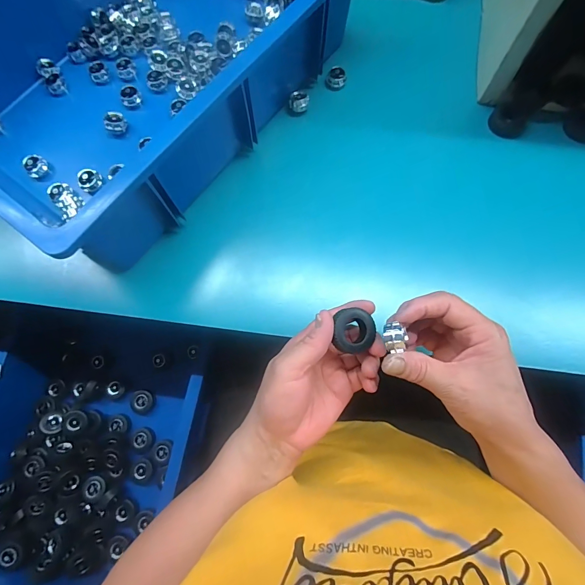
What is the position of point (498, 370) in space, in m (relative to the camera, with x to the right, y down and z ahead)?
(0.145, 0.055, 0.239)

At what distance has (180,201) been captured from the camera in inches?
13.94

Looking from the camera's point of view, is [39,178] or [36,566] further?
[36,566]

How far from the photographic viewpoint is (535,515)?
23.8cm

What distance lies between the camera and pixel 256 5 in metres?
0.458

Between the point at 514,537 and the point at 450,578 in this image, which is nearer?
the point at 450,578

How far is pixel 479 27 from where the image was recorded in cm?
47.0

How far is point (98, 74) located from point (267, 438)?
476mm

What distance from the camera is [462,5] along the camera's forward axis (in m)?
0.491

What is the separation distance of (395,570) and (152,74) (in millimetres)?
534

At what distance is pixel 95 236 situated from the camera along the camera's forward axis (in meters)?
0.284

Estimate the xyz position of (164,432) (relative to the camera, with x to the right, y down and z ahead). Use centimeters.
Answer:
(-20.8, 22.7, 55.3)

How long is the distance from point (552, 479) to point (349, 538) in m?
0.156

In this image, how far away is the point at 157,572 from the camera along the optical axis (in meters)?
0.257

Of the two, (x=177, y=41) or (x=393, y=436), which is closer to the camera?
(x=393, y=436)

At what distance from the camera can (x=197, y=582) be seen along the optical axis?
202 millimetres

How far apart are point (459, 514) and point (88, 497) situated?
21.24 inches

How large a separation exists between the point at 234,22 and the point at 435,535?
1.898 ft

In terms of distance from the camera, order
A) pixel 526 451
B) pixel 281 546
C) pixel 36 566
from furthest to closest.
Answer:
1. pixel 36 566
2. pixel 526 451
3. pixel 281 546

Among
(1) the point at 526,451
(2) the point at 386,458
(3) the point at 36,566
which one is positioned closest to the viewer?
(1) the point at 526,451

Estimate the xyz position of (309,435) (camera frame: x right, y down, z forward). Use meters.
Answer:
(0.014, 0.117, 0.277)

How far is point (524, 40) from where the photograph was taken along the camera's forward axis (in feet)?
1.168

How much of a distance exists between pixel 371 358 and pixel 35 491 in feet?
1.833
